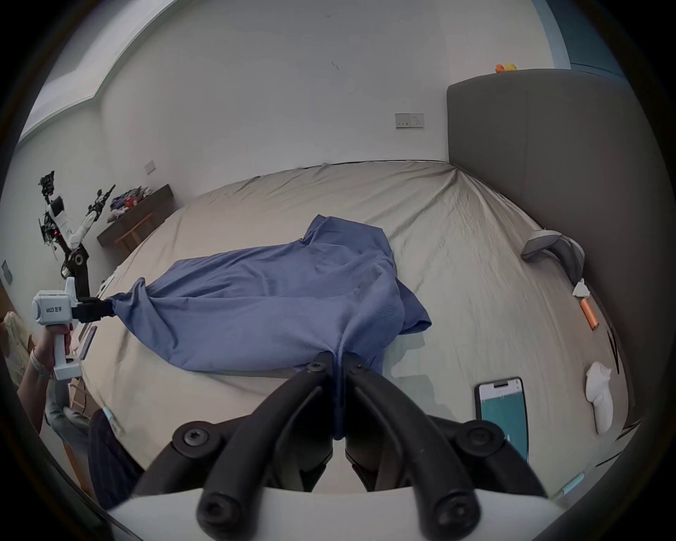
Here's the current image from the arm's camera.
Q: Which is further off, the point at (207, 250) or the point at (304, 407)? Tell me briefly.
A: That's the point at (207, 250).
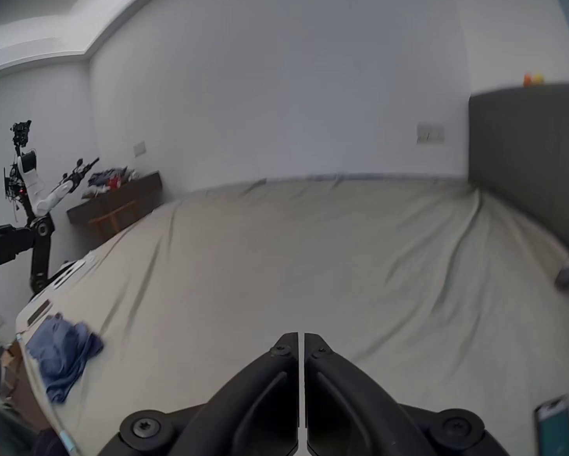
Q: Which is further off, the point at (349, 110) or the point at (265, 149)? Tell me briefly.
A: That's the point at (265, 149).
